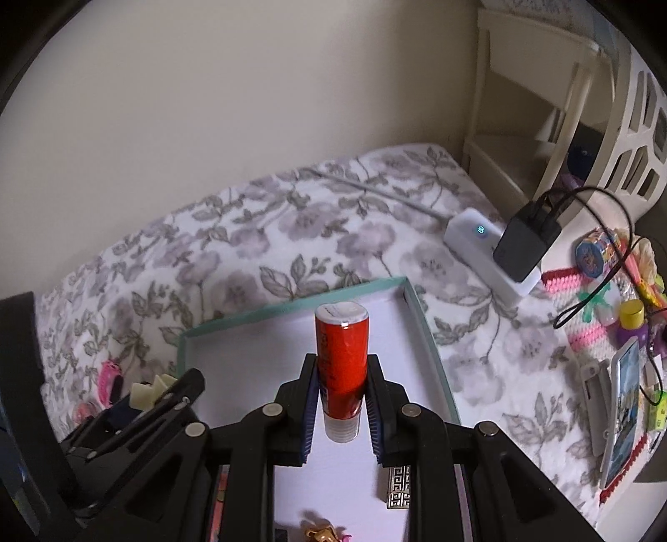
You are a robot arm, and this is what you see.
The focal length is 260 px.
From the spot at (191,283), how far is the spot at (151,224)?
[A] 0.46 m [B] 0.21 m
B
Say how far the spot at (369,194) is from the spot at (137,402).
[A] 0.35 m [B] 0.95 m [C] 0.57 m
A
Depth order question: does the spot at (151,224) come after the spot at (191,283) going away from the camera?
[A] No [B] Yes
B
